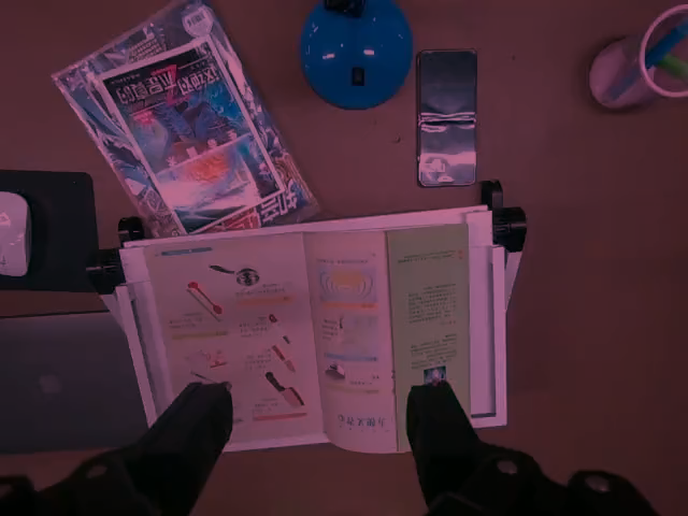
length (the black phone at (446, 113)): 0.166 m.
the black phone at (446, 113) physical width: 0.076 m.
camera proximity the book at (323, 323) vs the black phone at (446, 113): The book.
